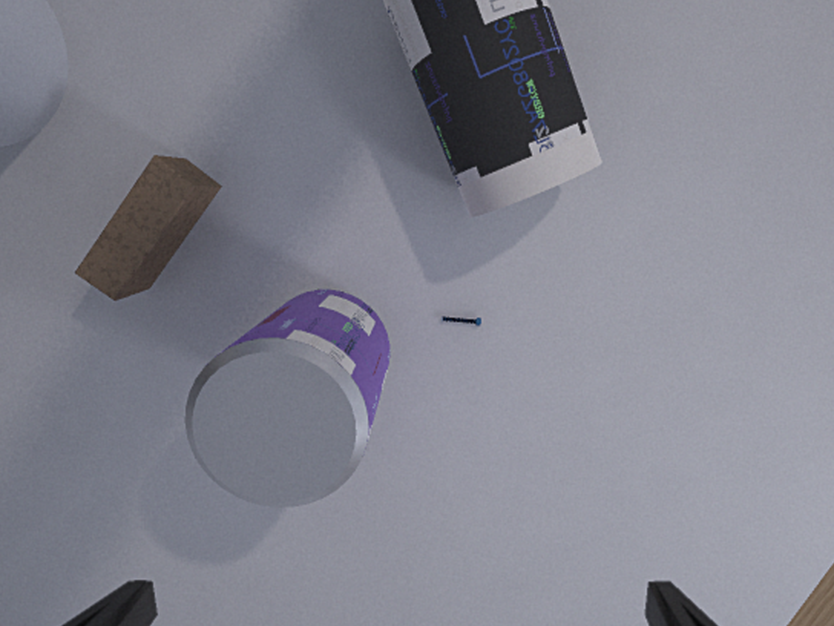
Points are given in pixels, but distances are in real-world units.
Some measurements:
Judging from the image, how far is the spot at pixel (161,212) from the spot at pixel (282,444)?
5 in.
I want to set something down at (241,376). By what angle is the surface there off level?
0 degrees.
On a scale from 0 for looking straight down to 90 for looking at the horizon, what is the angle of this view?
11 degrees.
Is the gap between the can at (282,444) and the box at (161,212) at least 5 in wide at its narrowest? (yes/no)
No.
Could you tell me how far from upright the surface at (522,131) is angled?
88 degrees.
